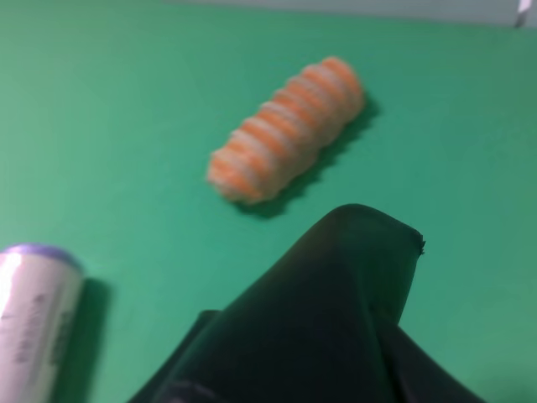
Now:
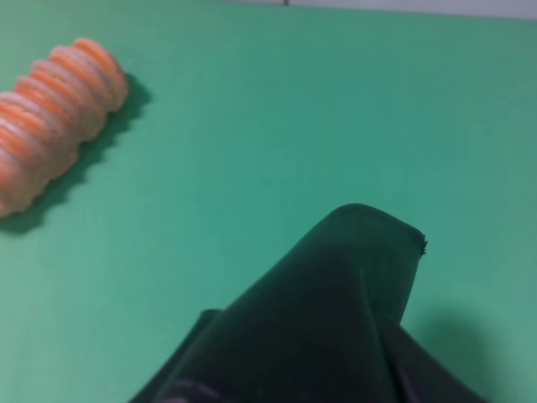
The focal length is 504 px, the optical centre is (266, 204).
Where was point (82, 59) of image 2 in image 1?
[331, 76]
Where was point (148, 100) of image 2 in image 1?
[379, 113]
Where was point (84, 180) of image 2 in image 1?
[319, 180]
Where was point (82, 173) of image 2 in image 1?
[318, 174]
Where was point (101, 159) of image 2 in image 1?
[334, 163]
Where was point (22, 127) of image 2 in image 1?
[281, 132]
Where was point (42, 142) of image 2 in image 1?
[294, 145]
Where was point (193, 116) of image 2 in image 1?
[419, 130]
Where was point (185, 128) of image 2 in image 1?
[411, 141]
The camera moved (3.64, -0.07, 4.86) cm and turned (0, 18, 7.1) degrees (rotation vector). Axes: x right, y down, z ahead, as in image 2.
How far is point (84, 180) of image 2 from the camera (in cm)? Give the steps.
Same point in image 1: (319, 180)
Lens distortion: small
With the camera's turn undone = (319, 180) rotated by (0, -18, -7.1) degrees = (156, 183)
Disparity in x = 156 - 84 = 72 px
Pixels from centre = 156 - 266 = -110 px
Depth = (focal length · move right - pixels from centre · move ahead) / disparity = (504 · 3.64 - (-110) · 4.86) / 72 = (1834.56 - (-534.6)) / 72 = 2369.16 / 72 = 32.9 cm
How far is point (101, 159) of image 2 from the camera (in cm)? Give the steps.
Same point in image 1: (334, 163)
Lens distortion: small
With the camera's turn undone = (334, 163) rotated by (0, -18, -7.1) degrees = (169, 164)
Disparity in x = 169 - 101 = 68 px
Pixels from centre = 169 - 266 = -97 px
Depth = (focal length · move right - pixels from centre · move ahead) / disparity = (504 · 3.64 - (-97) · 4.86) / 68 = (1834.56 - (-471.42)) / 68 = 2305.98 / 68 = 33.9 cm
